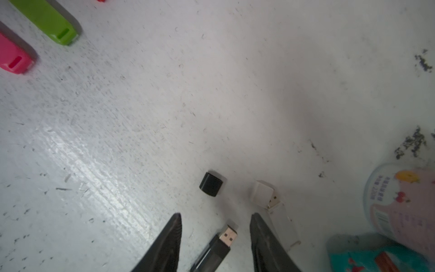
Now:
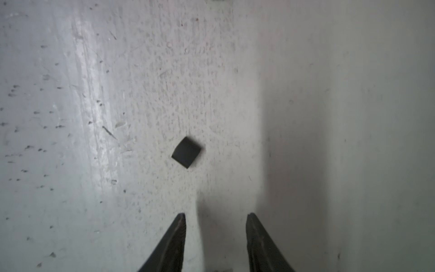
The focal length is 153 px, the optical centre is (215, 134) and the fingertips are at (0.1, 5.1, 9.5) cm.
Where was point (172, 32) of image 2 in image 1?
[58, 89]
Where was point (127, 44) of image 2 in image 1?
[34, 120]
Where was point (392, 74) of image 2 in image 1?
out of view
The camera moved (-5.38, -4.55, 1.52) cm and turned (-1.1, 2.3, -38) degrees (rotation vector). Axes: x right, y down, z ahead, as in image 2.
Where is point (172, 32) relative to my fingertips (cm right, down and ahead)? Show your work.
Same point in image 1: (58, 89)
Lens distortion: small
Without the rotation = (58, 89) rotated by (1.1, -2.3, 38) degrees = (109, -9)
Parallax in x = 109 − 172 = -63 px
Pixels from centre = 109 − 215 = -106 px
Depth = (focal length × move right − pixels from centre × move ahead) / parallax = (153 × (-5.38) − (-106) × 1.52) / (-63) = (-823.14 − (-161.12)) / (-63) = -662.02 / (-63) = 10.5 cm
Right of the camera ≈ -3.0 cm
Down from the camera ≈ -6.6 cm
From the fingertips = (right, down, depth) − fingertips = (-3.0, -6.6, 10.5) − (0.1, 5.1, 9.5) = (-3.1, -11.7, 1.0) cm
Would closing now pinch that exact spot? no
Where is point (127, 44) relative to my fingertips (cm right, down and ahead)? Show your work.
Same point in image 1: (34, 120)
Lens distortion: small
Without the rotation = (34, 120) rotated by (1.1, -2.3, 38) degrees = (69, 0)
Parallax in x = 69 − 127 = -58 px
Pixels from centre = 69 − 215 = -146 px
Depth = (focal length × move right − pixels from centre × move ahead) / parallax = (153 × (-5.38) − (-146) × 1.52) / (-58) = (-823.14 − (-221.92)) / (-58) = -601.22 / (-58) = 10.4 cm
Right of the camera ≈ -6.0 cm
Down from the camera ≈ -5.7 cm
From the fingertips = (right, down, depth) − fingertips = (-6.0, -5.7, 10.4) − (0.1, 5.1, 9.5) = (-6.1, -10.8, 0.9) cm
Would closing now pinch that exact spot? no
